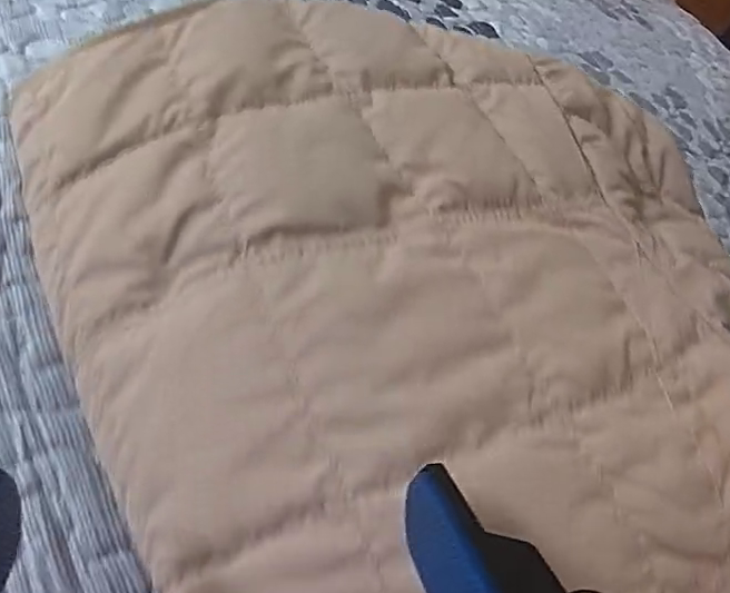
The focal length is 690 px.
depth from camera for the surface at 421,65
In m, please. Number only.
0.230
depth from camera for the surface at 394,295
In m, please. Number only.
0.177
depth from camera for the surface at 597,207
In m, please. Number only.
0.221
